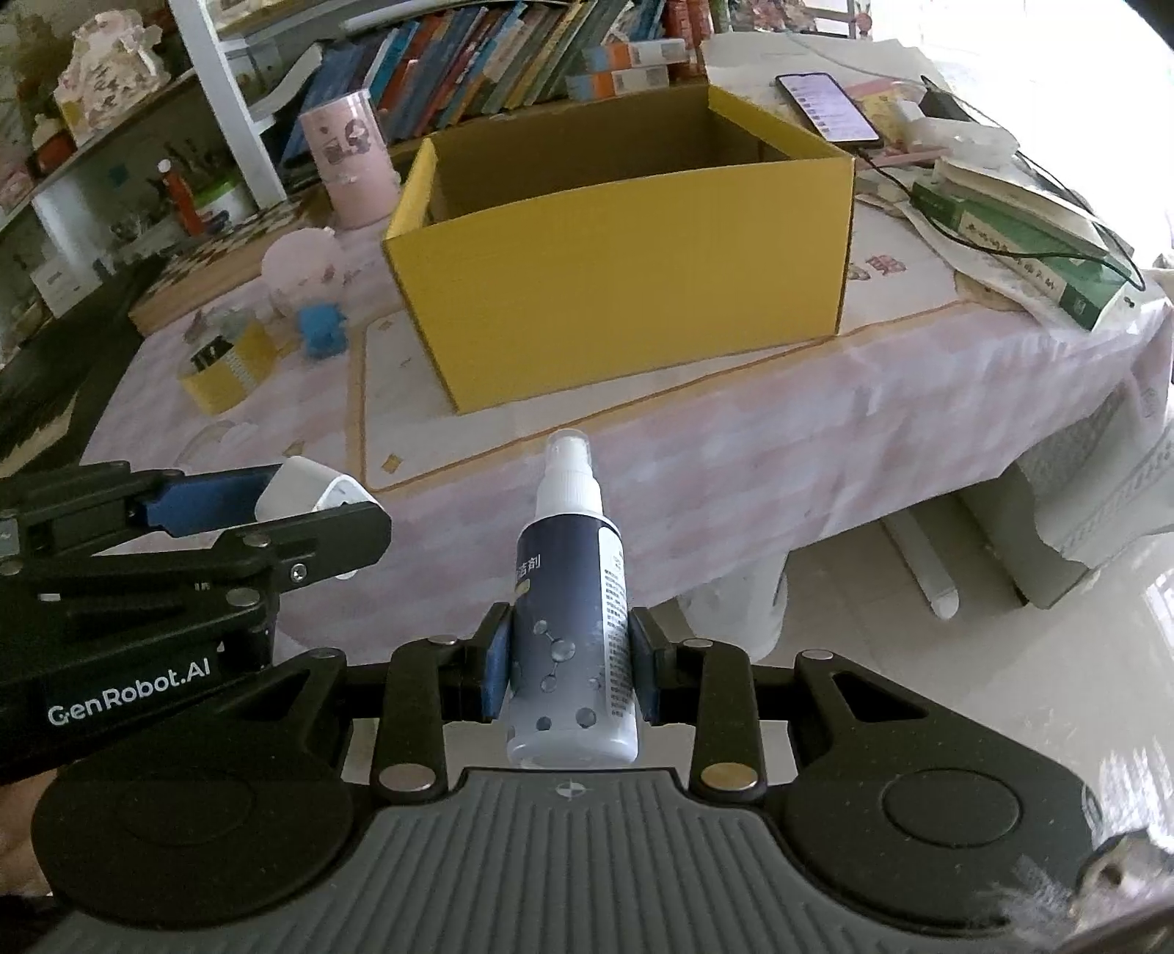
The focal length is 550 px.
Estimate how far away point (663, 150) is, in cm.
38.2
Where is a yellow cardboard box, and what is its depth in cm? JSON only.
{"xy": [577, 243], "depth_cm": 23.8}
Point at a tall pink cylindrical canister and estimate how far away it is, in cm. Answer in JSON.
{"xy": [344, 137], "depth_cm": 47.7}
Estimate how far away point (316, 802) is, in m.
0.049
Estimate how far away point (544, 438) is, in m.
0.291
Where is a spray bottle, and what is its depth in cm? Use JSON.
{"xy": [572, 707], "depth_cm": 10.8}
